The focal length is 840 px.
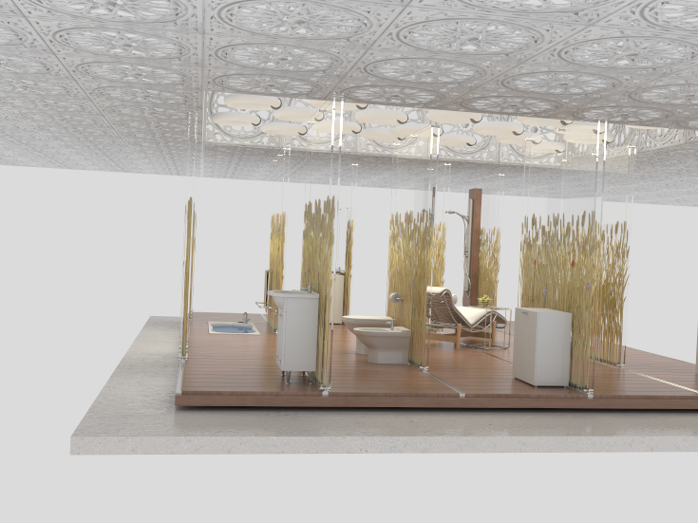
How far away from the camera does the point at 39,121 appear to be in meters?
11.6

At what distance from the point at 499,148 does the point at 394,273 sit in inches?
194

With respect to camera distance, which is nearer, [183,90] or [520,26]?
[520,26]

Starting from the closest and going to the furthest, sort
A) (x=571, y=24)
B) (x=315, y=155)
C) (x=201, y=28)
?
1. (x=571, y=24)
2. (x=201, y=28)
3. (x=315, y=155)

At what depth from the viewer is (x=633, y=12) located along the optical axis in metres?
5.16

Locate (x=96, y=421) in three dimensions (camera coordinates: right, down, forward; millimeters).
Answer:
(-1953, 1243, 6577)

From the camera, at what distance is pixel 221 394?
7.21 meters

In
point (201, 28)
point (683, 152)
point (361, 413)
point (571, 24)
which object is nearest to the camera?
point (571, 24)

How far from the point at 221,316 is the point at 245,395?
7150 mm

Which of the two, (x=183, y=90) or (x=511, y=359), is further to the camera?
(x=511, y=359)

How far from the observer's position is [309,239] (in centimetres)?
856

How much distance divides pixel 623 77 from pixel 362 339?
3987mm

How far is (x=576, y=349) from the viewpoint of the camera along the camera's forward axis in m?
8.02

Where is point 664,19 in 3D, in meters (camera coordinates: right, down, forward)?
(1.98, -1.52, 5.23)

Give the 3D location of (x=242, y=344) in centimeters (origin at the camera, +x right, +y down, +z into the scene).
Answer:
(-133, 103, 1056)

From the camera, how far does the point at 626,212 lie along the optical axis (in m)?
9.71

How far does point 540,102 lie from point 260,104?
408 centimetres

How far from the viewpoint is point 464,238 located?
14.9 meters

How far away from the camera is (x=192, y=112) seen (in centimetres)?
1012

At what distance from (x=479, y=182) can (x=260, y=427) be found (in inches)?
367

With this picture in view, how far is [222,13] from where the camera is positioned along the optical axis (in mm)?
5644

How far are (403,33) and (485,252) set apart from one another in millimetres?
8918

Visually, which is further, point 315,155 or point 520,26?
point 315,155
